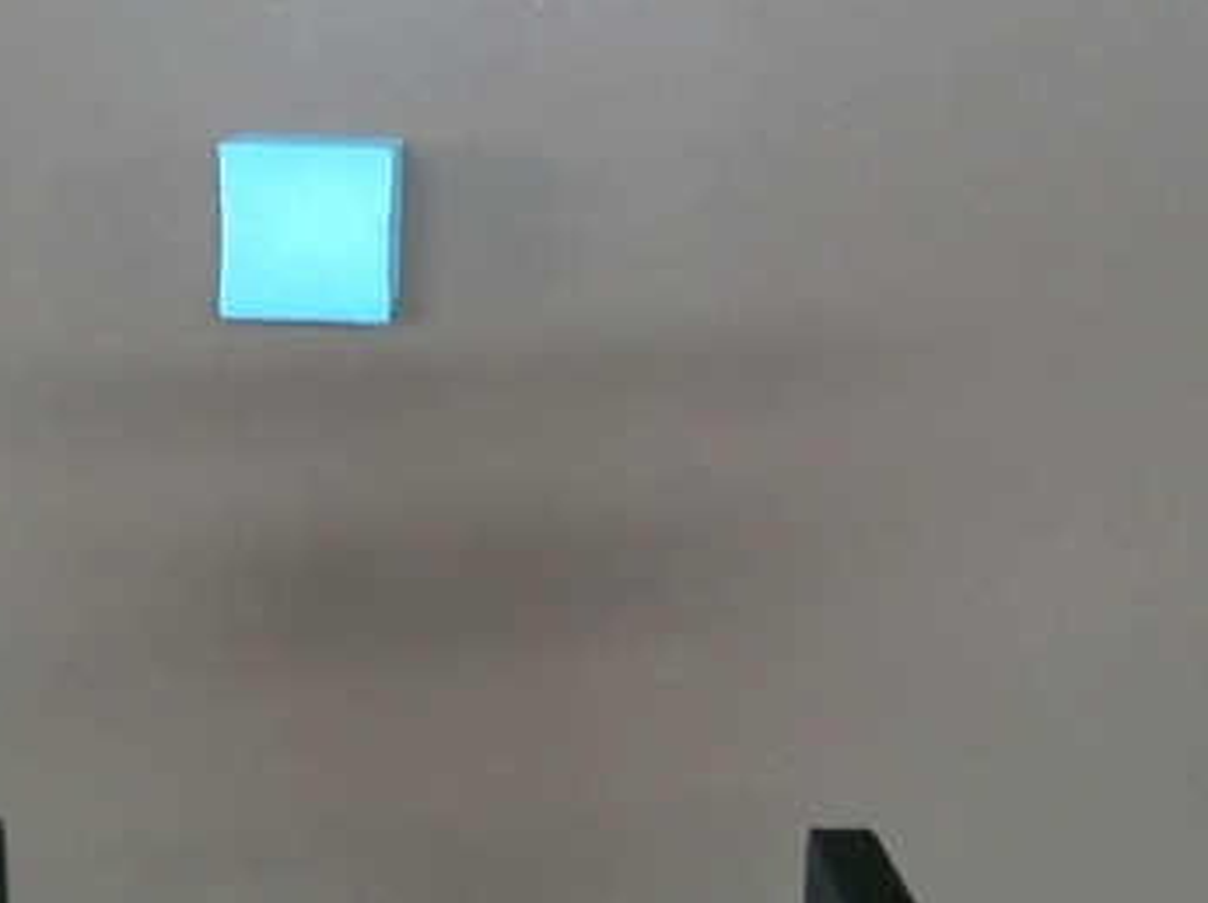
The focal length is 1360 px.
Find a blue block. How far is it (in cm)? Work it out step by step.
Pixel: (313, 204)
Edges: (311, 138), (311, 320)
Size in the image = 320 - 138 = 182 px
True size: about 6.3 cm
Distance = focal length * true size / size in the image = 1360 * 6.3 / 182 = 47.1 cm
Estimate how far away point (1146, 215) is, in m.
0.53
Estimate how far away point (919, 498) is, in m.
0.56
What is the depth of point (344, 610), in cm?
56.0
